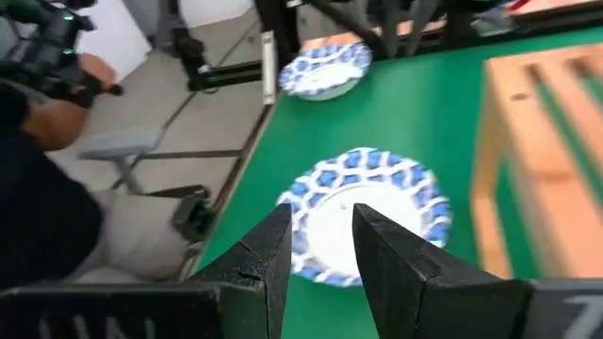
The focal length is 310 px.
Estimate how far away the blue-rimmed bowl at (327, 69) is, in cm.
61.0
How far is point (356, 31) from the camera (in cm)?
62.8
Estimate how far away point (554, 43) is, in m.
0.513
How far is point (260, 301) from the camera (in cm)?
5.7
